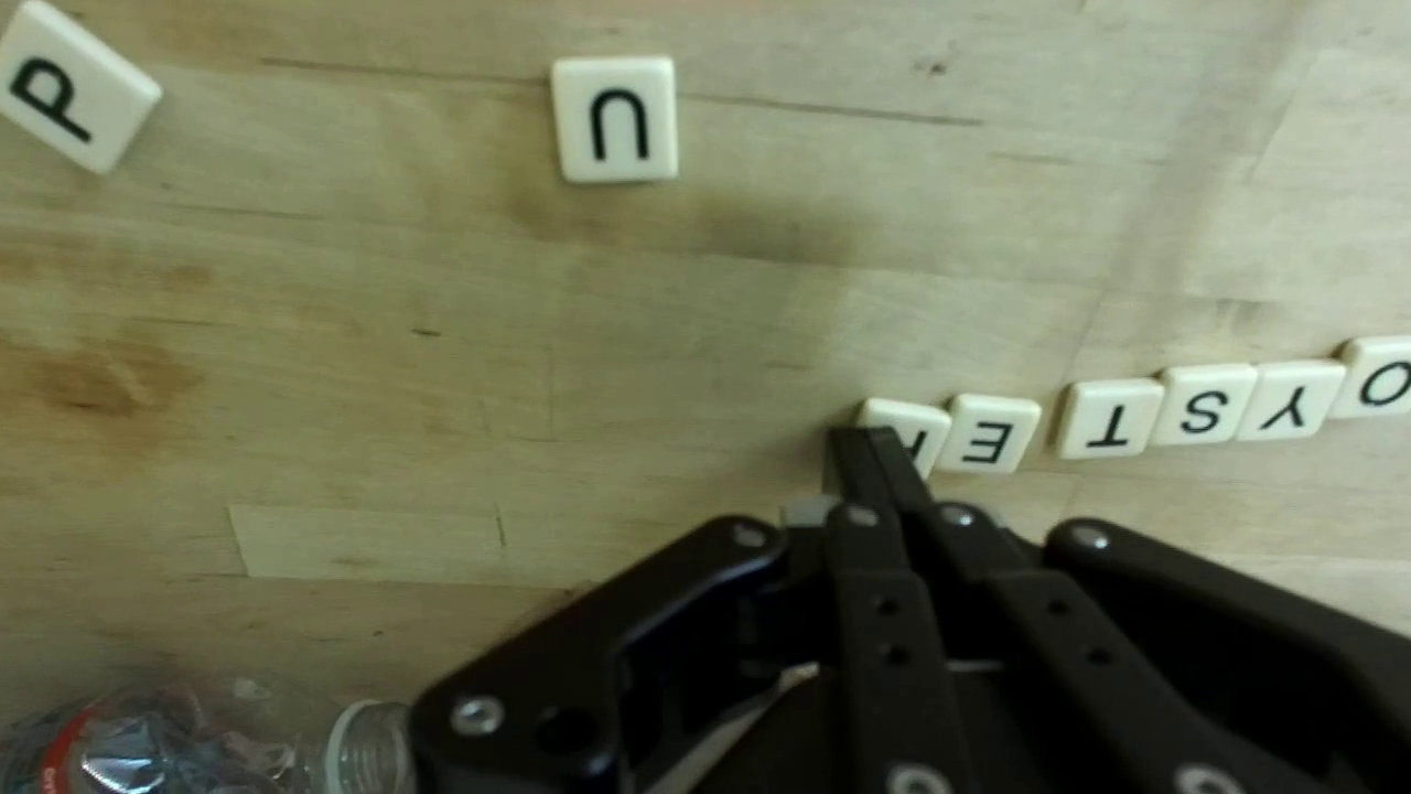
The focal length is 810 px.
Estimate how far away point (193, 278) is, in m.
0.144
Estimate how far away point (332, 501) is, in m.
0.178
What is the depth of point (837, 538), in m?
0.121
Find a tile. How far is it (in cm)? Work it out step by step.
Location: (614, 92)
Opposite edges: (612, 58), (617, 181)
Apparent size = sqrt((617 - 612)^2 + (181 - 58)^2) = 123 px
Real size ≈ 1.9 cm
Distance = focal length * real size / apparent size = 810 * 1.9 / 123 = 12.5 cm
